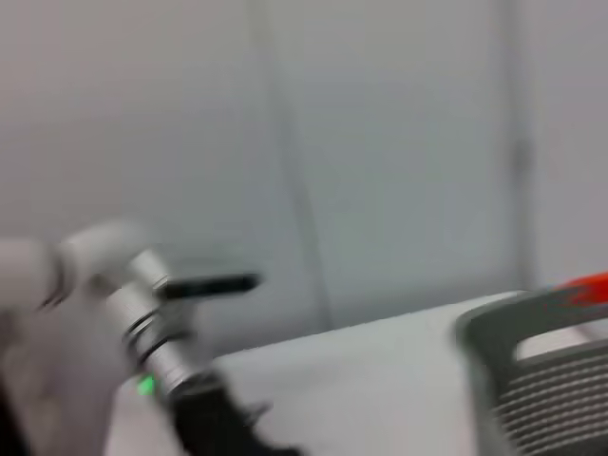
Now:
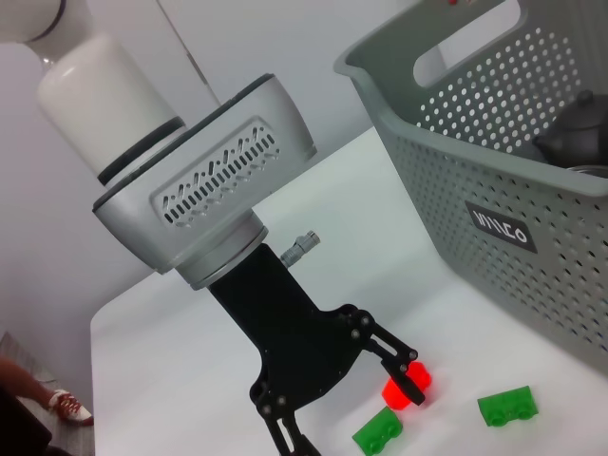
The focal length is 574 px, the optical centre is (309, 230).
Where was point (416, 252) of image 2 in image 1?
out of view
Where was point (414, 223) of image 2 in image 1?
out of view
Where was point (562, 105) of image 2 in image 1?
out of view
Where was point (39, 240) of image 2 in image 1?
[82, 312]
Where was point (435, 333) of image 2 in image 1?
out of view
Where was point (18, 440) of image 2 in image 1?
out of view
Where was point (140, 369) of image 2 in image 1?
out of view
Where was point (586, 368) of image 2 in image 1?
out of view
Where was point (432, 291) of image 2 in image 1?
out of view
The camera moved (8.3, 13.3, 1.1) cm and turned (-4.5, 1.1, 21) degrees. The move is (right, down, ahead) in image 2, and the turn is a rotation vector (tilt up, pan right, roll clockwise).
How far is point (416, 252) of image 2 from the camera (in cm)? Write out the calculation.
In image 1: out of view, so can't triangulate
Depth by eye: about 52.8 cm
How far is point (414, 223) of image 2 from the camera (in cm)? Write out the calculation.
In image 1: out of view, so can't triangulate
Depth by eye: about 56.7 cm
